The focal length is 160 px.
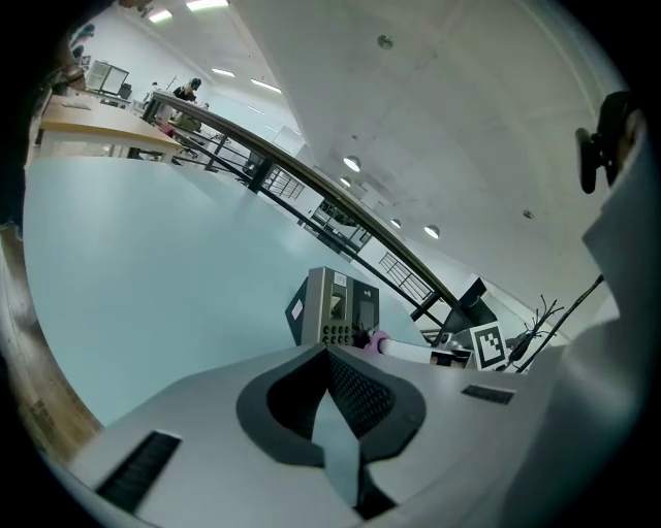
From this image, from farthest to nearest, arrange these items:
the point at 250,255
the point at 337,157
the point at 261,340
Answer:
the point at 337,157 → the point at 250,255 → the point at 261,340

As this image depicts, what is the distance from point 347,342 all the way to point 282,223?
1.770 ft

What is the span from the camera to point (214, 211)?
1.040ft

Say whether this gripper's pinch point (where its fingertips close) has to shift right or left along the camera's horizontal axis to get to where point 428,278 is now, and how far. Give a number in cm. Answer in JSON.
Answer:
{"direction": "right", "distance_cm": 63.8}

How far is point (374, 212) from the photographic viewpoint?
630.3 cm

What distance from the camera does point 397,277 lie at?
5810 mm

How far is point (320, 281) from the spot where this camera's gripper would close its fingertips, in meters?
0.086

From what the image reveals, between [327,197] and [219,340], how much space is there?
79.7cm

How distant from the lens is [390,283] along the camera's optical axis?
3.284 feet

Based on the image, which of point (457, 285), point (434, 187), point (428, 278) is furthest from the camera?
point (457, 285)

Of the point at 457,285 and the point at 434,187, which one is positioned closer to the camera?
the point at 434,187

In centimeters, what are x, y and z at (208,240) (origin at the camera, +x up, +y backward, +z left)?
(4.1, -23.4, 21.6)

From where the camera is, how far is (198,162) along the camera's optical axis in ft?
6.083

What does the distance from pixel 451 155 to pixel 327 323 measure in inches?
149.44

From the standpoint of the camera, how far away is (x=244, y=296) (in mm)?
204

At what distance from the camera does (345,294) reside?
21.0 cm

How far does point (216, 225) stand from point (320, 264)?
1.064 ft

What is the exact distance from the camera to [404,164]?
338.4 cm

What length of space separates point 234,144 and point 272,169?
3855mm

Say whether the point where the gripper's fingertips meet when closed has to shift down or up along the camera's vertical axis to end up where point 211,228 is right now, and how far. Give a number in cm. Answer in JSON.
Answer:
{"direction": "up", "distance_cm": 12.5}

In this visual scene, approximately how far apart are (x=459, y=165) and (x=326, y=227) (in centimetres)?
563.1

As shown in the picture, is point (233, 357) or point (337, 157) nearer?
point (233, 357)

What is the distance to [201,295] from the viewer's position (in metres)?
0.156

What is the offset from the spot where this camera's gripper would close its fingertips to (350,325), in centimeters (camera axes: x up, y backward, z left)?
(-3.1, -9.4, -2.0)

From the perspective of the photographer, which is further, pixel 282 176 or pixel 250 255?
pixel 282 176

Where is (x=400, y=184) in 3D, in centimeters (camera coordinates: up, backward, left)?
(240.5, -415.5, -209.7)

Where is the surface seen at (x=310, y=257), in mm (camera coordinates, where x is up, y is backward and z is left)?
(22, -506, 65)
